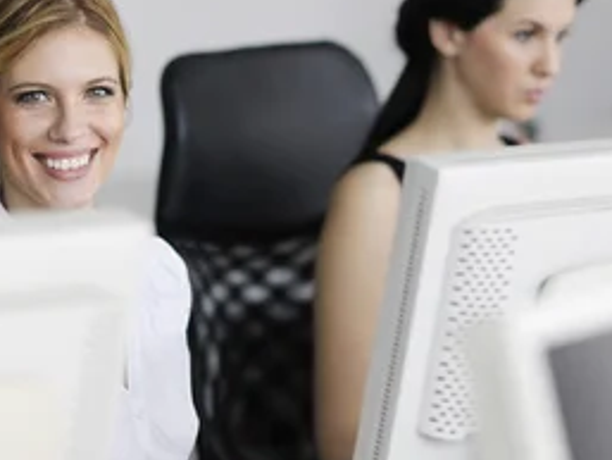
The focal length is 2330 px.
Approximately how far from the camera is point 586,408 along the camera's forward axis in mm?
1320

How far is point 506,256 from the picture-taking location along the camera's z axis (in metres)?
1.98

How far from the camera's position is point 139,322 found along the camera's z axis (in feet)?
8.46

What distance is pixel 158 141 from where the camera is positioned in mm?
6014

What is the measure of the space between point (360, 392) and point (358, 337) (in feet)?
0.28

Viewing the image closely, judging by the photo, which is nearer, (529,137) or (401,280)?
(401,280)

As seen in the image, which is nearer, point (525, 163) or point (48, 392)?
point (48, 392)

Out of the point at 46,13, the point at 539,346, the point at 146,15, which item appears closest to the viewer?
the point at 539,346

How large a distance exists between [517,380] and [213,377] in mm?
2035

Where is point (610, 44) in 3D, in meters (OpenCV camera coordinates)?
(0.99, -0.60, 7.53)

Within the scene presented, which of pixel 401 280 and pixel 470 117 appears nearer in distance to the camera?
pixel 401 280

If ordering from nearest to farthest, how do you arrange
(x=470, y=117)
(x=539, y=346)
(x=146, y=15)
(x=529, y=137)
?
(x=539, y=346)
(x=470, y=117)
(x=529, y=137)
(x=146, y=15)

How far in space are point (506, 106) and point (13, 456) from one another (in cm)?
181

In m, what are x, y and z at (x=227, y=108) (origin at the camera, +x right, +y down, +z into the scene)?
(-0.11, -0.17, 3.25)

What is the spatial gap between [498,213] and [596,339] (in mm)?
648

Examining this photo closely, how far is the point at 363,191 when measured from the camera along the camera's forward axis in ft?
10.1

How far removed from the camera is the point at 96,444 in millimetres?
1629

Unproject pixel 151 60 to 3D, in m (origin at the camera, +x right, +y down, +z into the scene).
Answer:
(-0.40, -0.43, 5.98)

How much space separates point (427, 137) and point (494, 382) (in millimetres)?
1992

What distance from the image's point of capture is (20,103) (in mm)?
2611

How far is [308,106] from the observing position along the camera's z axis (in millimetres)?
3384

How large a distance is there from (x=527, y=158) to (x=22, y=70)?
803 millimetres

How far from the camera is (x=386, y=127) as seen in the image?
325cm
